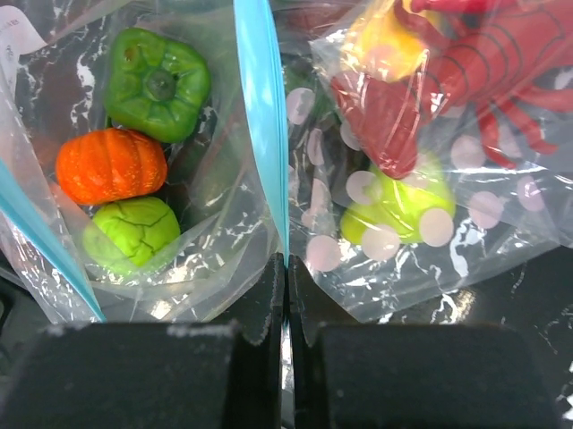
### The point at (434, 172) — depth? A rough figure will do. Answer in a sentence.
I'd estimate 236 mm.

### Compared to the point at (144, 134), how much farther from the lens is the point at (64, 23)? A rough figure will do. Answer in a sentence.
I'd say 61 mm.

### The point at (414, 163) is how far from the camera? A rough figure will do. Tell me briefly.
About 231 mm.

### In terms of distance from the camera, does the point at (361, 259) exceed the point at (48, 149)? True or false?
False

